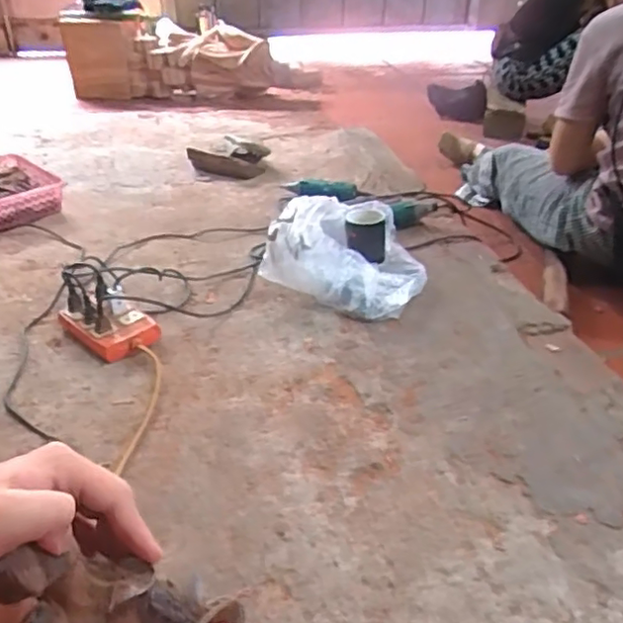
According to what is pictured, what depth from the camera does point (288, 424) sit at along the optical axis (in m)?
0.871

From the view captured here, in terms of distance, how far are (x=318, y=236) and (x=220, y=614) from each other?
27.42 inches

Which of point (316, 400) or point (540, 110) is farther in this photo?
point (540, 110)

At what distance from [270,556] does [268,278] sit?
542 mm

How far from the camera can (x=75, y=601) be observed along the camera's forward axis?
1.111 feet

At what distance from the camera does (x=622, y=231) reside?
1071 millimetres

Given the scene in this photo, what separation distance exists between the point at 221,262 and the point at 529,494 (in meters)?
0.756

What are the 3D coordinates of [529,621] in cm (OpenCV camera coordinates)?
(21.9, 31.1, 62.0)

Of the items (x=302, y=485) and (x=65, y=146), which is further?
(x=65, y=146)

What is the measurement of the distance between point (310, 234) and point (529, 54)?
3.760 feet

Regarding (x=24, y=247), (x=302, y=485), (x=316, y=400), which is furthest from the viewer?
(x=24, y=247)

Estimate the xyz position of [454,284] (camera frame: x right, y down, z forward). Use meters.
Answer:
(0.259, -0.049, 1.119)

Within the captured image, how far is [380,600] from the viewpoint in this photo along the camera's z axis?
0.650 meters

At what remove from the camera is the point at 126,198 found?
1608 mm

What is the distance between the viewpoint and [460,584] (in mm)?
657

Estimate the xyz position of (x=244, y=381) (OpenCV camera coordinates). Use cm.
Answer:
(-10.3, 10.7, 95.1)

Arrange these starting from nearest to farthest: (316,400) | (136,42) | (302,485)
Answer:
(302,485) < (316,400) < (136,42)

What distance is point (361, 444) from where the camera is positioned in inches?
32.90

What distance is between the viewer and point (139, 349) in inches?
39.43

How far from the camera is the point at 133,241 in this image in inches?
55.66

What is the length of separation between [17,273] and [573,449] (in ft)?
3.508

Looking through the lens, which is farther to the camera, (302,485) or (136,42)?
(136,42)

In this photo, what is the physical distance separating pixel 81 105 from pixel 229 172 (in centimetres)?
102.9
